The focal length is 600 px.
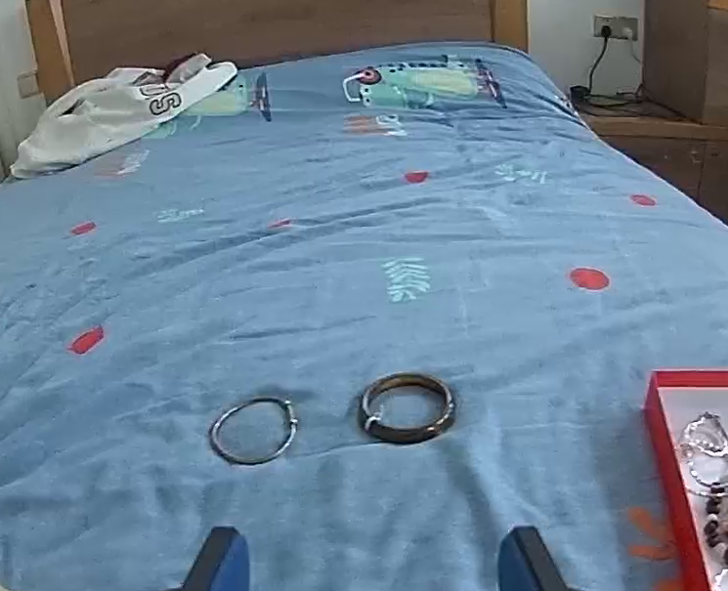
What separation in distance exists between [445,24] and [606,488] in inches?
66.23

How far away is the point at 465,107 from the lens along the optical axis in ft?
4.472

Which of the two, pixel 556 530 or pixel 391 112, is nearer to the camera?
pixel 556 530

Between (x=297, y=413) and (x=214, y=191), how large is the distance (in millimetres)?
610

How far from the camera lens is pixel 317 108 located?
138.4 cm

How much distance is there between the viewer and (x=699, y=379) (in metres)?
0.422

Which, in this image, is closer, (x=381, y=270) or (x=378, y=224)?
(x=381, y=270)

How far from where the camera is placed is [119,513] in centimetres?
39.2

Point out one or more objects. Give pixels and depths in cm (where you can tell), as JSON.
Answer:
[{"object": "blue bedspread", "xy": [383, 273], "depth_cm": 67.0}, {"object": "dark thick bangle", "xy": [407, 409]}, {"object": "white garment", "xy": [118, 111], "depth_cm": 139.1}, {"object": "thin silver bangle", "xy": [253, 431]}]

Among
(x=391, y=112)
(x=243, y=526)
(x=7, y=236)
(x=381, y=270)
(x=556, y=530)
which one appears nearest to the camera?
(x=556, y=530)

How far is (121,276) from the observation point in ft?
2.363

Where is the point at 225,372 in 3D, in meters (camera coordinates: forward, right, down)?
(0.524, -0.124, 0.067)

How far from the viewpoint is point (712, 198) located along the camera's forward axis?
1700 mm

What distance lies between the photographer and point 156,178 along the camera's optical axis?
108.9 centimetres

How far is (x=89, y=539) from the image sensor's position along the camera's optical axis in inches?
14.72

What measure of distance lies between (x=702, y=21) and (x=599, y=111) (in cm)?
45.5

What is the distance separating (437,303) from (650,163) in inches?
54.05

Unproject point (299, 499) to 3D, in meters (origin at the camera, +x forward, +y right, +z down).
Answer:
(0.394, -0.045, 0.139)
